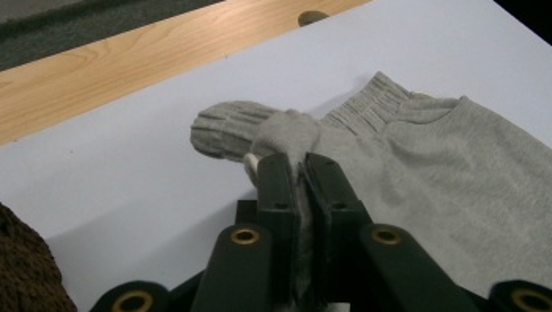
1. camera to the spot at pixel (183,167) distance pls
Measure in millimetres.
Roughly 281 mm
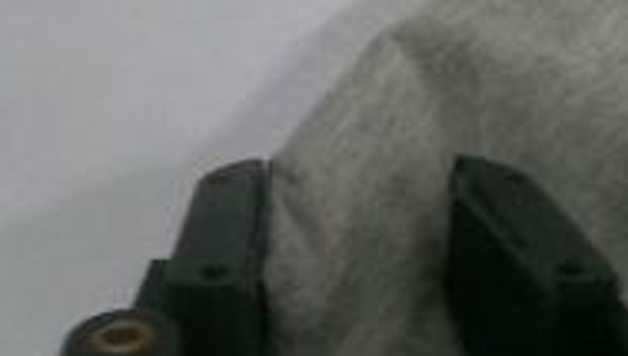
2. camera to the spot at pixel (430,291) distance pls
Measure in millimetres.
Roughly 94 mm
